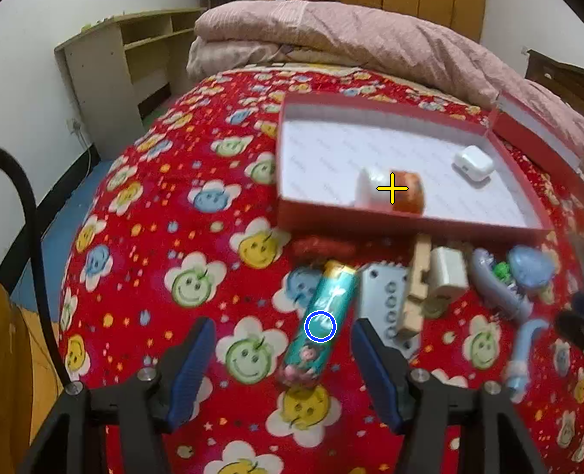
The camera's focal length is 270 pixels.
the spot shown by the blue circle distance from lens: 14 cm.
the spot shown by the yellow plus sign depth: 16 cm.
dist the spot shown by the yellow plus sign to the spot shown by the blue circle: 10 cm.
